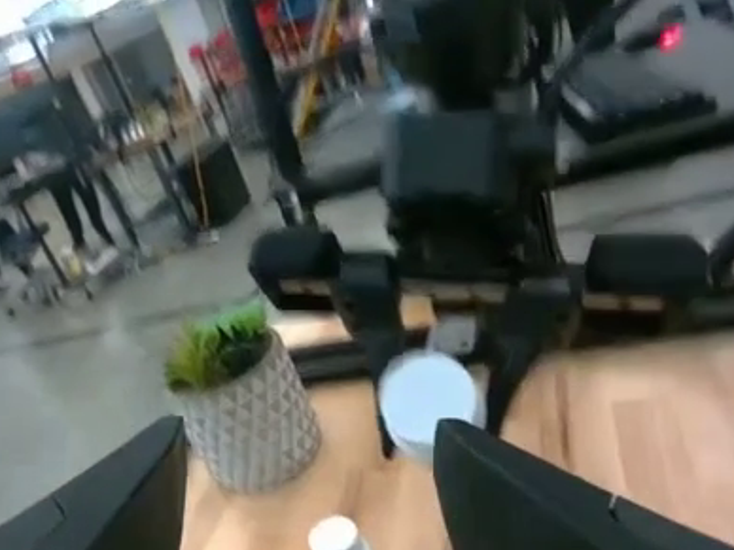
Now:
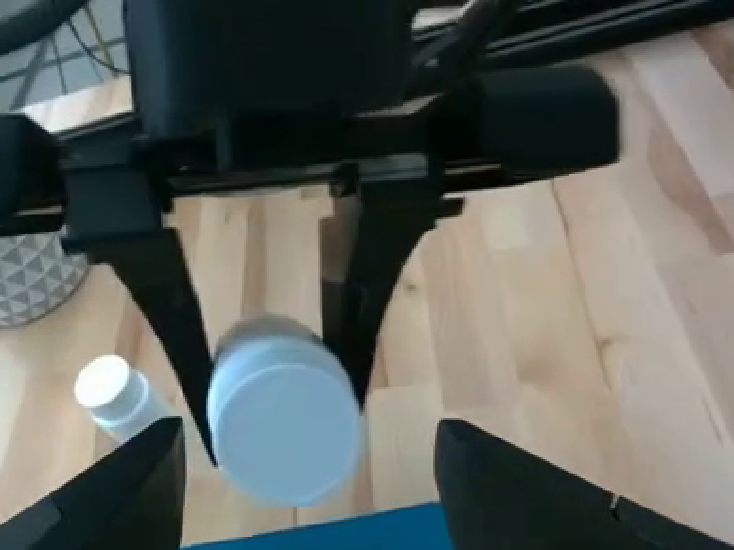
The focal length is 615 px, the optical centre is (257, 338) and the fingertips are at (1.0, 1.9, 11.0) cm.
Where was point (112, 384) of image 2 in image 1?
[343, 540]
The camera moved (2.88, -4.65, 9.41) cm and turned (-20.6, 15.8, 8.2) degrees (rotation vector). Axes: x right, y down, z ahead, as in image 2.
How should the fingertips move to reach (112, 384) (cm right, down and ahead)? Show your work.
Same point in image 1: (343, 540)
Lens distortion: small
With the camera's turn undone = (343, 540) rotated by (20.6, -15.8, -8.2) degrees = (182, 310)
Shift in y = 310 - 384 = -74 px
Pixels from centre = 310 - 338 = -28 px
Depth = (focal length × move down - pixels from centre × move ahead) / shift = (615 × (-4.65) - (-28) × 9.41) / (-74) = (-2859.75 - (-263.48)) / (-74) = -2596.27 / (-74) = 35.1 cm
Right of the camera = (x - centre x) × depth / focal length = (112 - 257) × 35.1 / 615 = -8.3 cm
Down from the camera = (y - centre y) × depth / focal length = (384 - 338) × 35.1 / 615 = 2.6 cm
From the fingertips = (right, down, depth) - fingertips = (-8.3, 2.6, 35.1) - (1.0, 1.9, 11.0) = (-9.3, 0.7, 24.1) cm
Is that point where the fingertips would close? no
